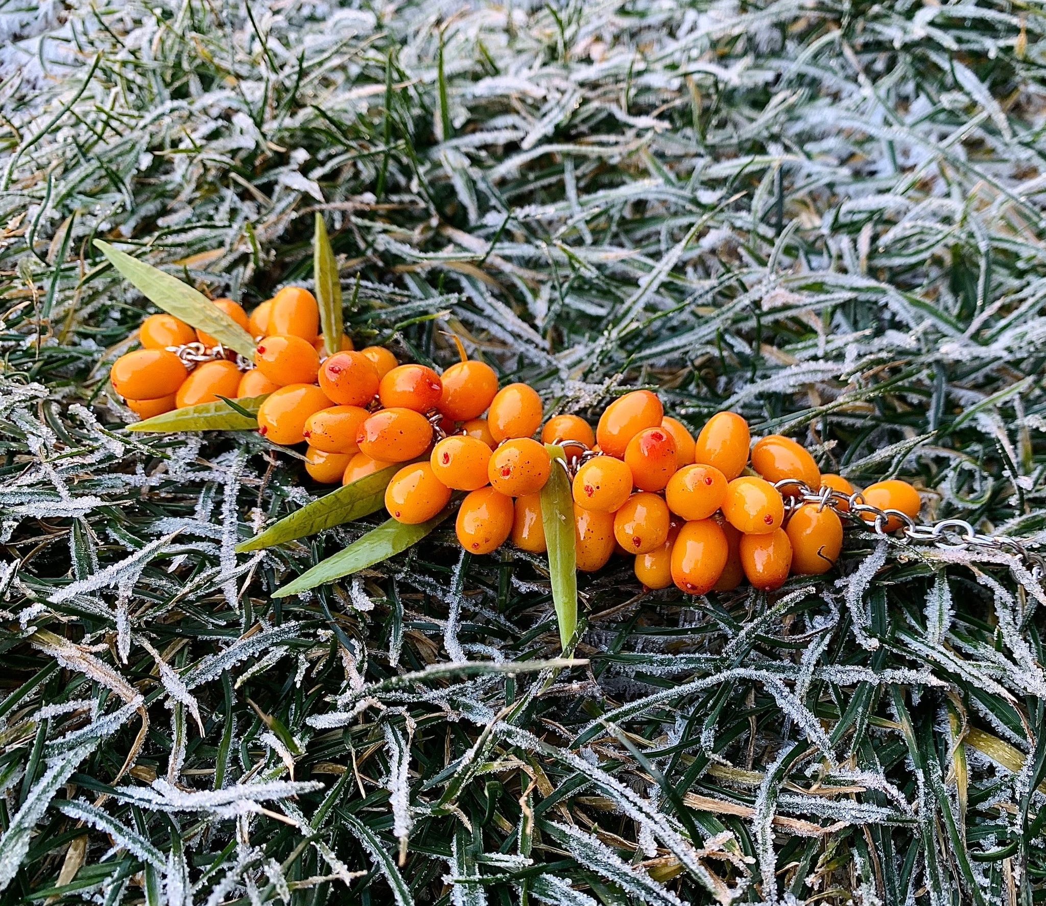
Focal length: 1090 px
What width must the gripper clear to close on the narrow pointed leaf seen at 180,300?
0.5cm

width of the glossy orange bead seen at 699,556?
0.7cm

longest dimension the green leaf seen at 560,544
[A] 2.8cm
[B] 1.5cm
A

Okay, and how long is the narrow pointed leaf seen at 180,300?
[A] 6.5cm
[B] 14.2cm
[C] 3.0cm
C

